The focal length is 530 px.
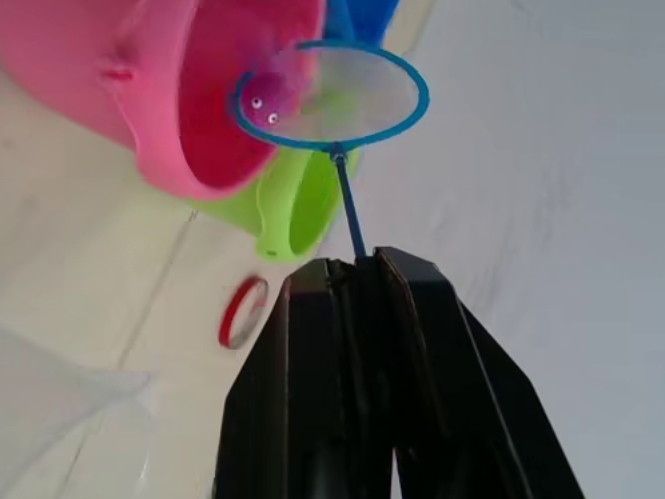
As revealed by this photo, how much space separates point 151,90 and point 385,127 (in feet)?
0.264

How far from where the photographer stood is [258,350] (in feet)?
0.228

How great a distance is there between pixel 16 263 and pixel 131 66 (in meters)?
0.154

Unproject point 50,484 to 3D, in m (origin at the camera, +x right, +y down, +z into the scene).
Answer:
(-0.214, 0.178, 0.394)

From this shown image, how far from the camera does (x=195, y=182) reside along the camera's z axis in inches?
7.62

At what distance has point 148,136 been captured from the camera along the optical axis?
17.3 cm

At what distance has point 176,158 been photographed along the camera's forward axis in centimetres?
17.8

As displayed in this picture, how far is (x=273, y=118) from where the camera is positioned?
180mm

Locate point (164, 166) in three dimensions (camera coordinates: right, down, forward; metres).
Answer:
(-0.059, -0.029, 0.182)

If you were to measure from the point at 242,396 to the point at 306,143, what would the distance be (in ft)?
0.415

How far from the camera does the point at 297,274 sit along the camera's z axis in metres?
0.081

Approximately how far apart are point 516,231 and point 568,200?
8.2 centimetres

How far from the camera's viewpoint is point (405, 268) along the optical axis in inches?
3.07

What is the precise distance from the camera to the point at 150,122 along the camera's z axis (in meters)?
0.169

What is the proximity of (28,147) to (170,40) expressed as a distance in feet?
0.416

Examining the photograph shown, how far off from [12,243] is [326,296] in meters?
0.239

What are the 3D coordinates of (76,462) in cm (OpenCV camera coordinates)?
(-20.5, 17.0, 41.7)

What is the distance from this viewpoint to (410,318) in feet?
0.225
